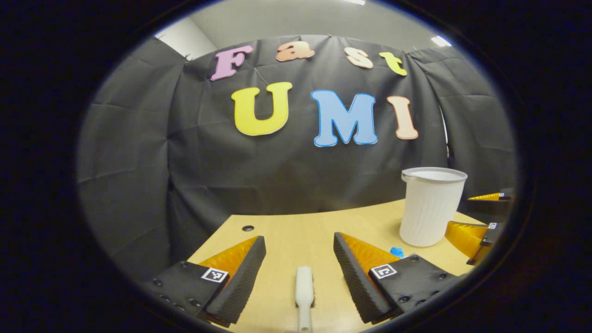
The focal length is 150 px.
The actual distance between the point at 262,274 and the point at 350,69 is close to 118 cm.
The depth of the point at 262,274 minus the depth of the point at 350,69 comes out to -36 cm.
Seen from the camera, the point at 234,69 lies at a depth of 68 cm.
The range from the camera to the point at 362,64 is 65 cm.
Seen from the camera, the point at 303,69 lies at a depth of 67 cm.
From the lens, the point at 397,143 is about 71 cm away.
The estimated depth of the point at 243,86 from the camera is 70 cm.
